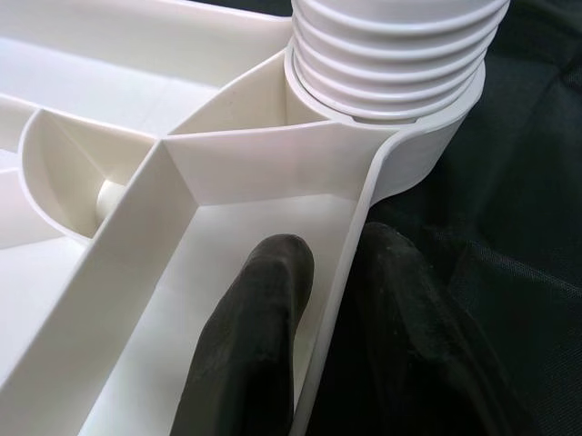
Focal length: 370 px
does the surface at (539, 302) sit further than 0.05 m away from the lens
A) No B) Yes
B)
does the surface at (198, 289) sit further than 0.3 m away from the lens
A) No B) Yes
A)
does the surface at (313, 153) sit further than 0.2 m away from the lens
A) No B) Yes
A)
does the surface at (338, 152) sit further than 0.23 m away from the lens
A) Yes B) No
B)
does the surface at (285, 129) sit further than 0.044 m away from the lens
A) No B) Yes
B)
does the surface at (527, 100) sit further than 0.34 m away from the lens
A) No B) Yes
A)
